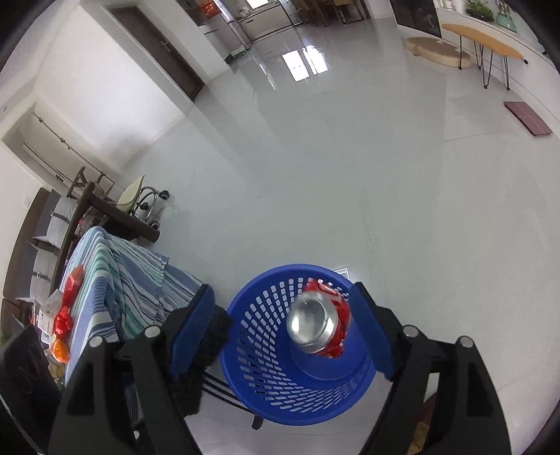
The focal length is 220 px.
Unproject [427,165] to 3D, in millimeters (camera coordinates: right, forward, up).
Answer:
(484, 558, 229)

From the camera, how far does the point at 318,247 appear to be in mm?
612

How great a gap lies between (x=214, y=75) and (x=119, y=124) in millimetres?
1694

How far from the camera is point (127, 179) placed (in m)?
2.01

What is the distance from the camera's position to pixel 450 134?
0.55 meters

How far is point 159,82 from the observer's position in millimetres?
1619

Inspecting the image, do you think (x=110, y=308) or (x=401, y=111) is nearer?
(x=110, y=308)

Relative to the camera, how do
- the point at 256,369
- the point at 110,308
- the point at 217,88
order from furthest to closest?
1. the point at 217,88
2. the point at 256,369
3. the point at 110,308

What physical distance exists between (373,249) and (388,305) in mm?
156

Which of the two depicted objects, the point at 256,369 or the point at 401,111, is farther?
the point at 401,111

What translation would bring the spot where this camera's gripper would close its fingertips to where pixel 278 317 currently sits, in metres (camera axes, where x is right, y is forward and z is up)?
(-0.004, 0.289, -0.132)

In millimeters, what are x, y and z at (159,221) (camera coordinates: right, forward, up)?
(-711, 1124, 77)

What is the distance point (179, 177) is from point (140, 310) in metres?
1.17

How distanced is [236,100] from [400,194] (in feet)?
5.16

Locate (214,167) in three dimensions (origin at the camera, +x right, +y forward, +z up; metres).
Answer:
(-0.364, 1.102, 0.367)

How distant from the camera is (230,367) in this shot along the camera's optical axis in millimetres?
312

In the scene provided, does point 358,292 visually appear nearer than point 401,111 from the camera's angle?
Yes

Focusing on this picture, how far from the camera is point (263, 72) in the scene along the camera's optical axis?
1679 mm

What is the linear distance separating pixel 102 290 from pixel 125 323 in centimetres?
7.2

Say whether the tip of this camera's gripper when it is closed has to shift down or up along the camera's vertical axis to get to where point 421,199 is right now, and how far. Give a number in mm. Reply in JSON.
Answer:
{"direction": "up", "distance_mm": 139}

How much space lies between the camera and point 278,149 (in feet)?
3.00

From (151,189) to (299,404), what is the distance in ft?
4.53

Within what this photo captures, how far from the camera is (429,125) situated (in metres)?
0.61

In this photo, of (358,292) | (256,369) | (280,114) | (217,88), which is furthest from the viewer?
(217,88)

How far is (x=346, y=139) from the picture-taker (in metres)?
0.77

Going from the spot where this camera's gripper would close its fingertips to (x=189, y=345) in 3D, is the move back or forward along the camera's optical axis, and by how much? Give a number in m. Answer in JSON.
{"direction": "back", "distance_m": 0.056}

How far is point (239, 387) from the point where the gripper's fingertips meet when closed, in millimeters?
280
